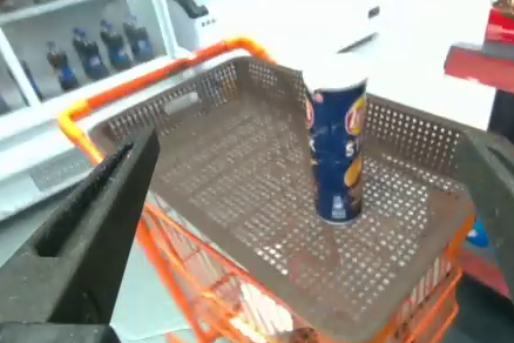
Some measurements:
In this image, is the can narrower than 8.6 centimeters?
Yes
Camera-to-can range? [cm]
39.1 centimeters
